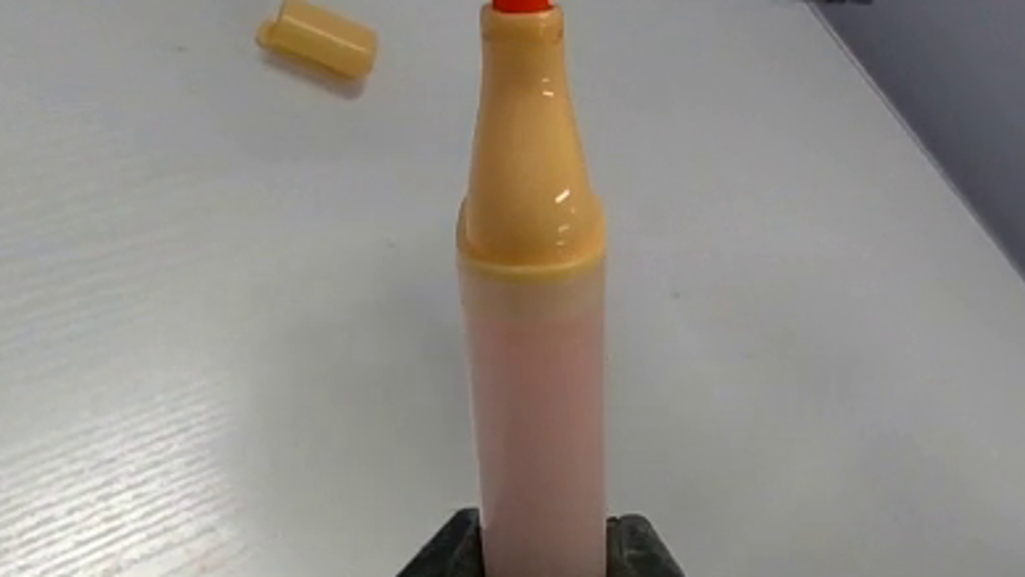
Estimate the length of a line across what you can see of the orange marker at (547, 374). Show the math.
Real size: about 1.3 cm
Endpoints: (472, 374), (602, 374)
Apparent size = 602 - 472 = 130 px
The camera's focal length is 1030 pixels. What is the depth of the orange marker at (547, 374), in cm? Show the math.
Distance from the camera = focal length * real size / apparent size = 1030 * 1.3 / 130 = 10.3 cm
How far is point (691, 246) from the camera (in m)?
0.50
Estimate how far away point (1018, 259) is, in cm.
73.6
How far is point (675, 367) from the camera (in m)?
0.45
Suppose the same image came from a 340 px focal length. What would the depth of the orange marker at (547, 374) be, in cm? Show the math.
Distance from the camera = focal length * real size / apparent size = 340 * 1.3 / 130 = 3.4 cm
